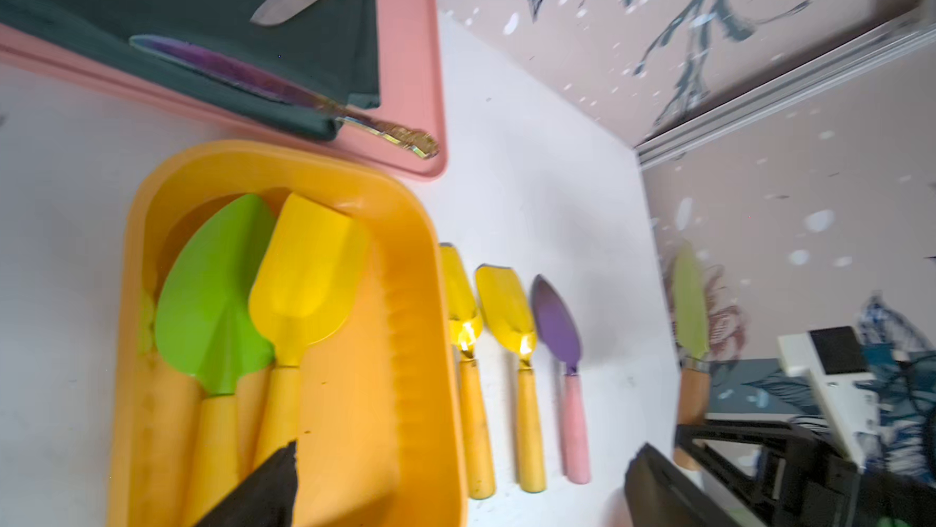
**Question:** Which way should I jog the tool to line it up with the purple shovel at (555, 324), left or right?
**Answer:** Right.

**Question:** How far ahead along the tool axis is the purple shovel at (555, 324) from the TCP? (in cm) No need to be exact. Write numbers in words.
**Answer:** Twenty-six centimetres.

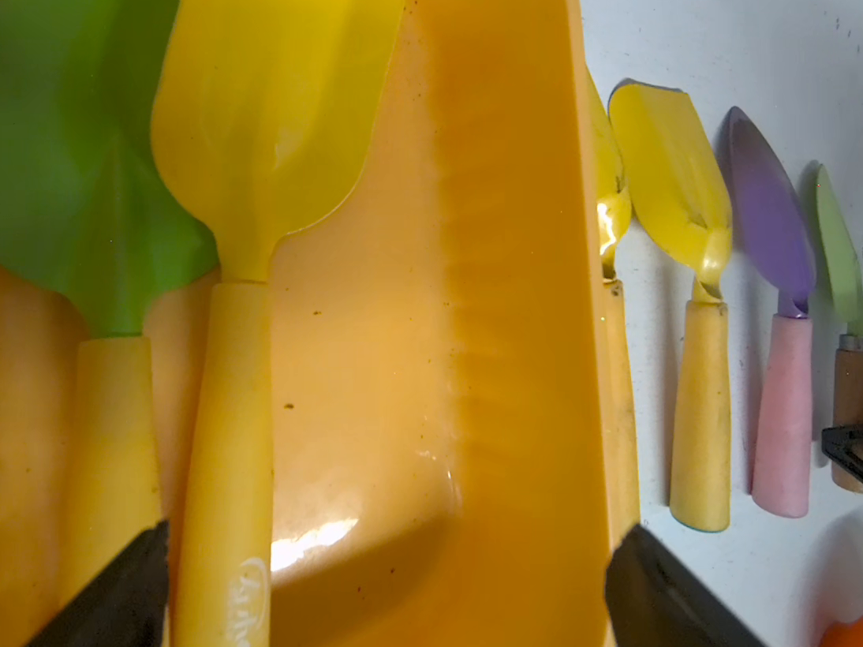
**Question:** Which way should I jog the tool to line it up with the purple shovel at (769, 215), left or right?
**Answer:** Right.

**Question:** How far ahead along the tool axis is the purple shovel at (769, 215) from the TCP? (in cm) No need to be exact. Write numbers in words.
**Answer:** Nineteen centimetres.

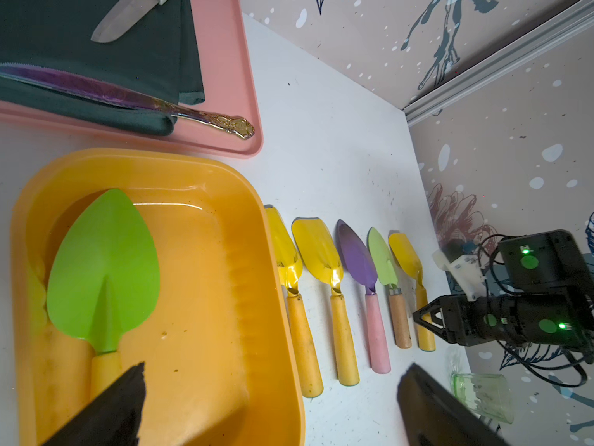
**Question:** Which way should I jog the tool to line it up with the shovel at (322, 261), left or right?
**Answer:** Right.

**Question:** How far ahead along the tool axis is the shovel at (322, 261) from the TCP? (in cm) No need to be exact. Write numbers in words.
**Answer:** Twenty-one centimetres.

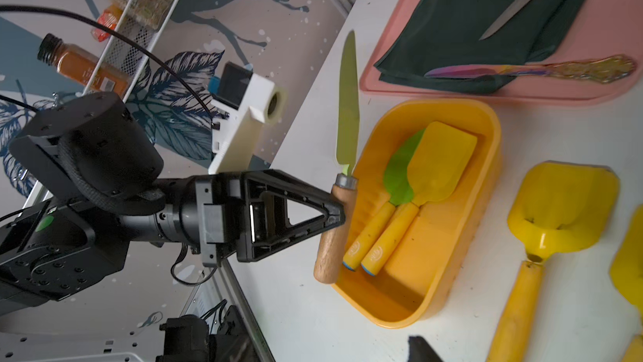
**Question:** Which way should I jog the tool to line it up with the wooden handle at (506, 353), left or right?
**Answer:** Right.

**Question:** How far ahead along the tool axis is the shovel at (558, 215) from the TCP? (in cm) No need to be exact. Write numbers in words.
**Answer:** Fourteen centimetres.

